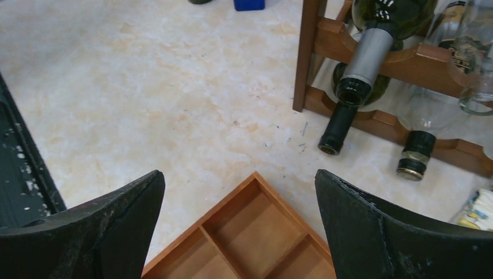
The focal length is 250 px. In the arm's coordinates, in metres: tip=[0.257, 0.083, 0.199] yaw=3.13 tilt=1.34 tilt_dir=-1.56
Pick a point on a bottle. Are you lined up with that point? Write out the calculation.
Bottle: pixel (428, 113)
Where the gripper would land if it went straight down: (255, 225)
Offset right in the image ~ 0.216 m
Offset up in the image ~ 0.118 m
Image right, in the arm's axes = (cos(yaw), sin(yaw)) = (cos(3.13), sin(3.13)) = (-1.000, 0.012)
Image up, in the arm's axes = (-sin(yaw), cos(yaw)) = (-0.012, -1.000)
Move = offset right * image right + offset up * image up = 0.216 * (-1.000, 0.012) + 0.118 * (-0.012, -1.000) = (-0.217, -0.115) m
Goal = tip + move = (0.257, 0.083) + (-0.217, -0.115) = (0.040, -0.032) m
Length of the move = sqrt((-0.217)**2 + (-0.115)**2) = 0.246 m
Lined up (within 0.02 m)? 0.246 >= 0.02, so no
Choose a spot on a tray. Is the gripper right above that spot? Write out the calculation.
Tray: pixel (250, 240)
Where the gripper would land if it went straight down: (255, 225)
Offset right in the image ~ -0.006 m
Offset up in the image ~ -0.018 m
Image right, in the arm's axes = (cos(yaw), sin(yaw)) = (cos(3.13), sin(3.13)) = (-1.000, 0.012)
Image up, in the arm's axes = (-sin(yaw), cos(yaw)) = (-0.012, -1.000)
Move = offset right * image right + offset up * image up = -0.006 * (-1.000, 0.012) + (-0.018) * (-0.012, -1.000) = (0.006, 0.018) m
Goal = tip + move = (0.257, 0.083) + (0.006, 0.018) = (0.263, 0.101) m
Length of the move = sqrt(0.006**2 + 0.018**2) = 0.019 m
Lined up (within 0.02 m)? 0.019 < 0.02, so yes
